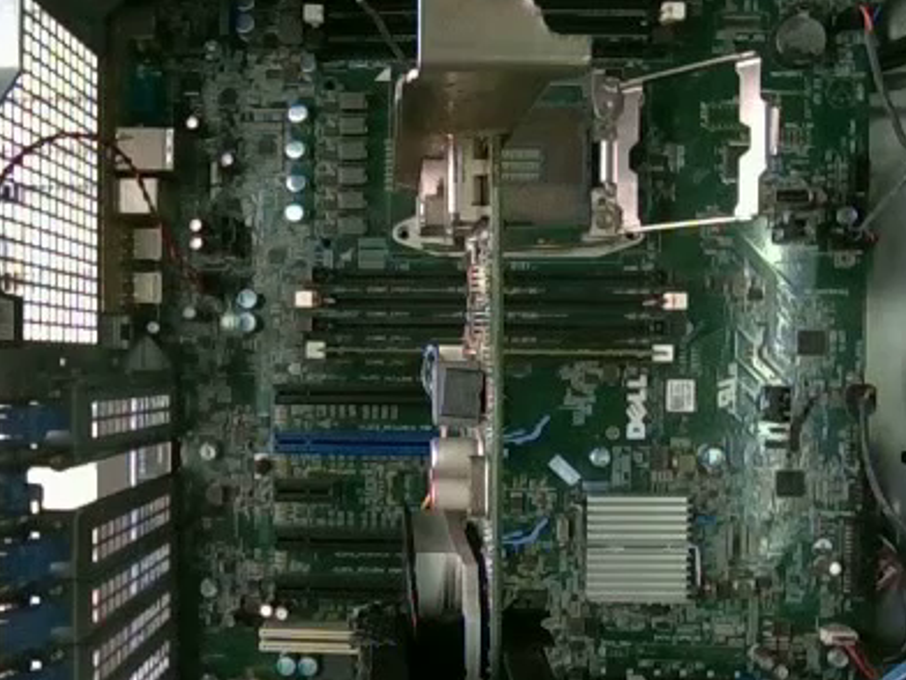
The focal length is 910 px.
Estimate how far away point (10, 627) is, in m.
0.265
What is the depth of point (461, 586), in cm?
14.7
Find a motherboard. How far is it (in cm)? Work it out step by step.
Position in the image: (671, 493)
Edge pixels: (152, 336), (863, 322)
Size in the image = √((863 − 152)² + (336 − 322)²) = 711 px
True size ≈ 29.6 cm
Distance = focal length × true size ÷ size in the image = 910 × 29.6 ÷ 711 = 37.9 cm
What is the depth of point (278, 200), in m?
0.383
